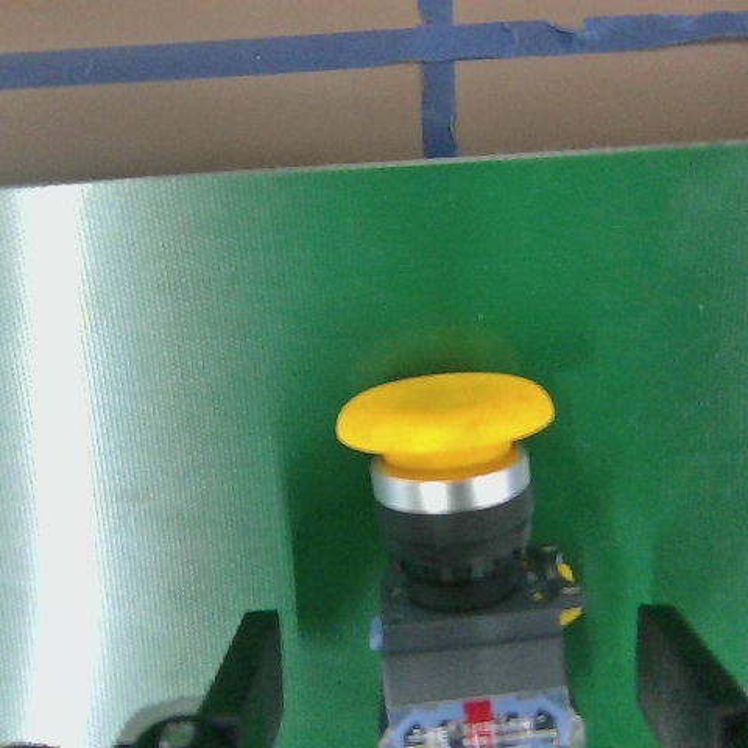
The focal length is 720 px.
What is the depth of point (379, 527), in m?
0.145
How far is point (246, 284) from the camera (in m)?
0.147
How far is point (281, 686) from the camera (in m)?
0.151
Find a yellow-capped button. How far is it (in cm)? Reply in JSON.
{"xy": [438, 424], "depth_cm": 13.5}
